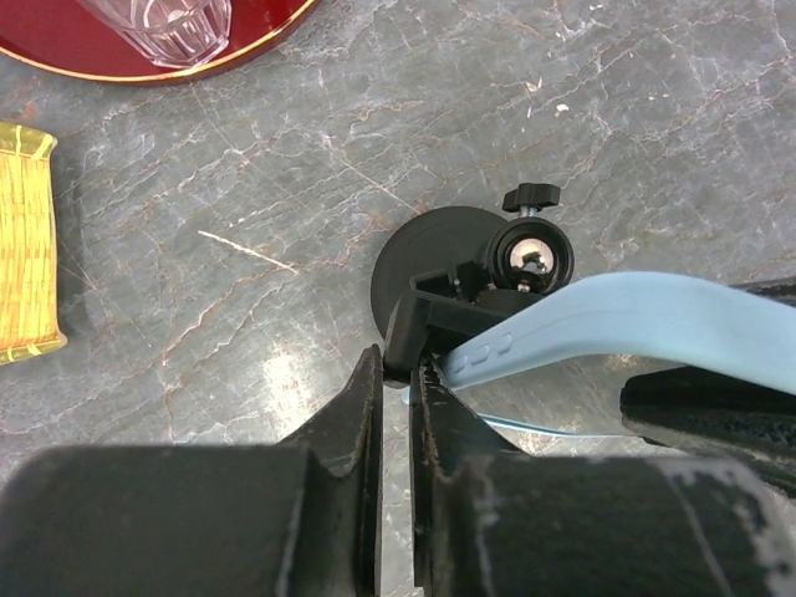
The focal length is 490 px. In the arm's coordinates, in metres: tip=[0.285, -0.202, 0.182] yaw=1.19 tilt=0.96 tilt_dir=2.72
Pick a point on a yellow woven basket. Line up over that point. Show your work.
Yellow woven basket: pixel (29, 310)
Spot straight below the gripper: (399, 361)
Gap right in the picture ≈ -0.209 m
Gap up in the picture ≈ 0.025 m
Picture right, in the arm's axes = (cos(yaw), sin(yaw)) = (cos(1.19), sin(1.19)) = (0.372, 0.928)
Picture up, in the arm's axes = (-sin(yaw), cos(yaw)) = (-0.928, 0.372)
Move = gap right × picture right + gap up × picture up = -0.209 × (0.372, 0.928) + 0.025 × (-0.928, 0.372) = (-0.101, -0.185) m
New position = tip + move = (0.285, -0.202) + (-0.101, -0.185) = (0.184, -0.387) m
Length of the move = √((-0.101)² + (-0.185)²) = 0.211 m
Lined up already (within 0.02 m)? 0.211 ≥ 0.02, so no
